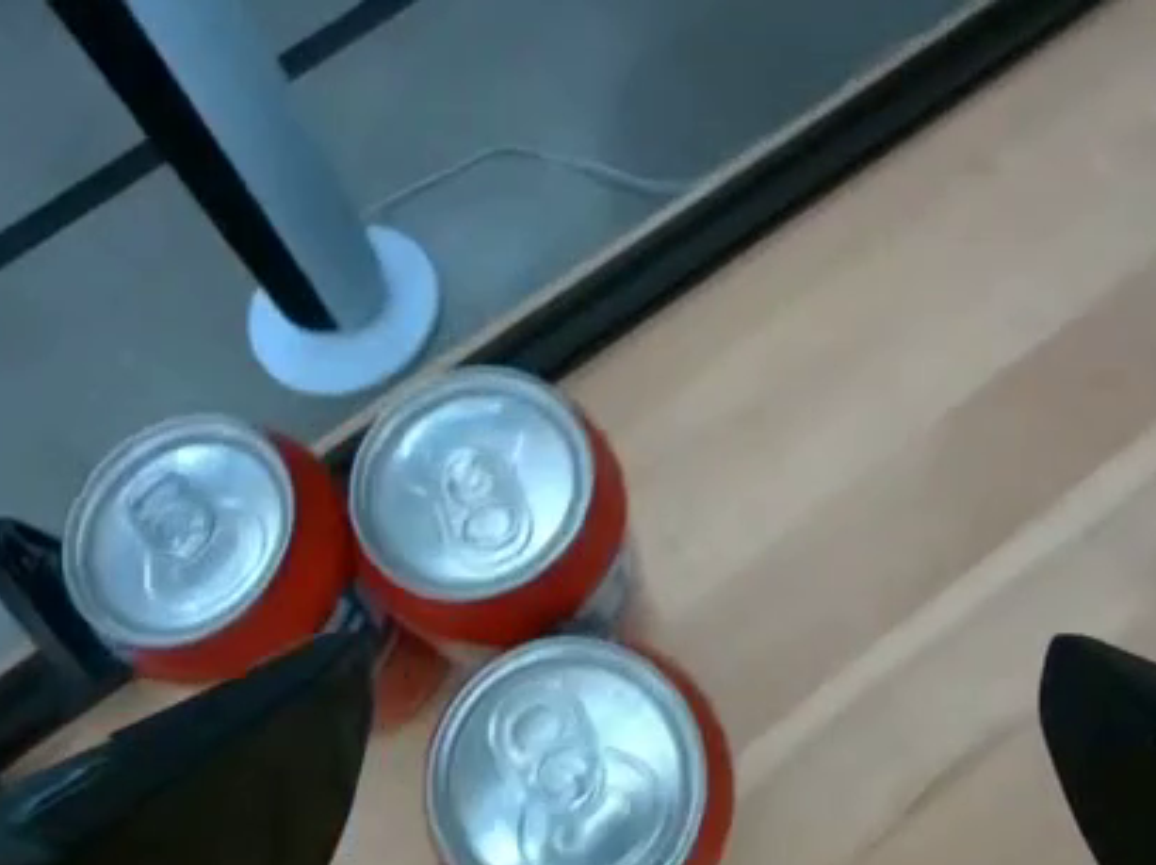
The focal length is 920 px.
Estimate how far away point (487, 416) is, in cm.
20.8
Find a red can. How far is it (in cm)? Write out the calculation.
Location: (487, 496)
Opposite edges: (358, 532), (627, 492)
Size in pixels = √((627 − 358)² + (532 − 492)²) = 272 px
Real size ≈ 6.1 cm
Depth = focal length × real size ÷ size in pixels = 920 × 6.1 ÷ 272 = 20.6 cm
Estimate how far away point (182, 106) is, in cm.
93.7
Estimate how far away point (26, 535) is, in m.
0.311
